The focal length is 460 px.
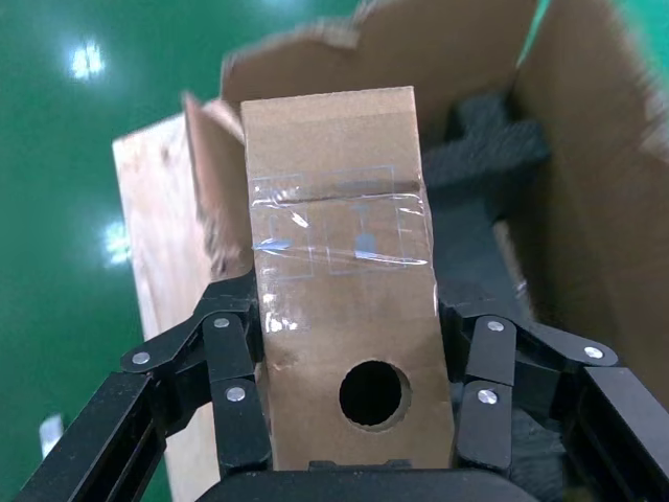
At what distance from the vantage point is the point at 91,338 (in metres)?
0.554

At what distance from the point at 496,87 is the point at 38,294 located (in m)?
0.605

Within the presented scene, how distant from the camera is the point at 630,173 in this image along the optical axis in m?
0.330

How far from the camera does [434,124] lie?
0.496 m

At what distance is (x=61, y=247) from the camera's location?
1.880 ft

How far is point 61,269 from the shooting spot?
1.871 ft

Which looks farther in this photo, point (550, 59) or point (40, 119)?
point (40, 119)

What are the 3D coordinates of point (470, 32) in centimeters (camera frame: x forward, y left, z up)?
(39.0, -11.4, 18.3)

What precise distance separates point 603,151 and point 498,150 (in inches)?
4.57

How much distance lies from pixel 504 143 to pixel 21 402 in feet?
2.163

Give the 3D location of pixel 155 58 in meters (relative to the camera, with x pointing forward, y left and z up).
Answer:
(0.573, 0.232, 0.249)

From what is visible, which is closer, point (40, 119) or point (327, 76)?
point (327, 76)

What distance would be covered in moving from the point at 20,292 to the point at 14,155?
191 millimetres

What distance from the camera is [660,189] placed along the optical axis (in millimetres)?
306

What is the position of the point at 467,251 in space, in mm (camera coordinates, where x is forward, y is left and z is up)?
(554, -158, -1)

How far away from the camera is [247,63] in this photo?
0.352 m

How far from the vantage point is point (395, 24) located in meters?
0.354

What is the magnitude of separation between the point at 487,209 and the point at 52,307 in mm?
563

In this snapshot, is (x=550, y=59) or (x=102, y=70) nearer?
(x=550, y=59)

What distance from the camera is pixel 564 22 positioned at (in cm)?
36.1

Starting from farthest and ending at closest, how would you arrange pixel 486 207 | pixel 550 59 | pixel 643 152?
pixel 486 207 → pixel 550 59 → pixel 643 152

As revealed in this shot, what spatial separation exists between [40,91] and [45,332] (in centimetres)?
33.0

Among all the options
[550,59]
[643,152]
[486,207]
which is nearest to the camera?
[643,152]
